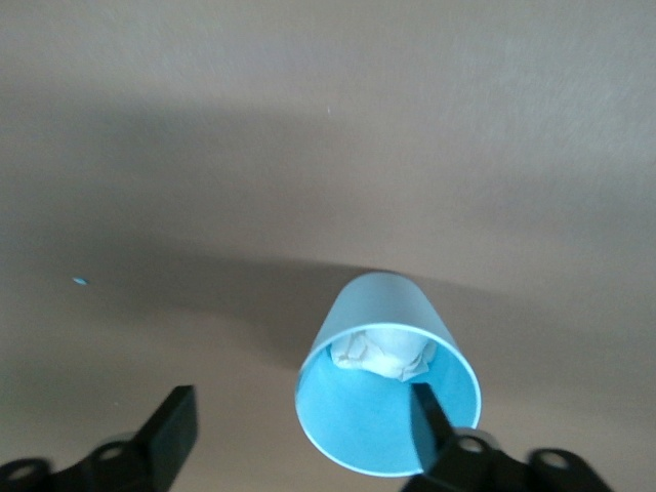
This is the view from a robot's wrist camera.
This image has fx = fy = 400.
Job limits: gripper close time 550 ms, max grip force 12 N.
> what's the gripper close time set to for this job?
It's set to 550 ms.
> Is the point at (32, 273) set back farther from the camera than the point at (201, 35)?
yes
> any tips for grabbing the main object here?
Grip the cup gently by its wall and keep it steady so the contents stay in.
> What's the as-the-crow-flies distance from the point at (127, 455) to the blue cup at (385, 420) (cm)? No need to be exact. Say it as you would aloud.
thirteen centimetres
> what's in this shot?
A light blue cup with a crumpled white tissue-like piece inside, on a plain greyish-brown surface with a tiny blue scrap off to the left.
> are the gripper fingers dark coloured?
Yep, they're black.
